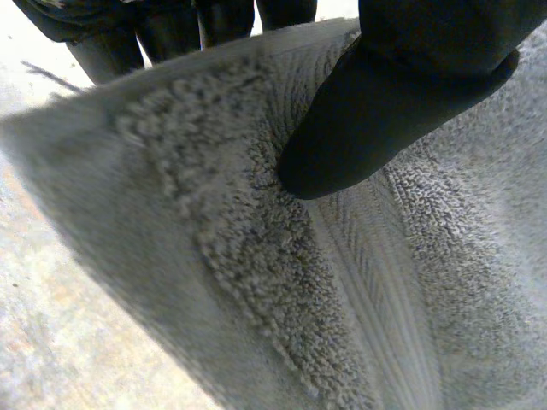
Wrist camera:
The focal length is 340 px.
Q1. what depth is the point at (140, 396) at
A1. Approximately 0.65 m.

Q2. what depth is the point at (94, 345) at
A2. Approximately 0.63 m.

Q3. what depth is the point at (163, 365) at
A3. Approximately 0.66 m.

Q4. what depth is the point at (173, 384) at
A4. Approximately 0.67 m.

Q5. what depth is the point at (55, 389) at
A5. Approximately 0.61 m.

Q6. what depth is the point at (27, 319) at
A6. Approximately 0.61 m.

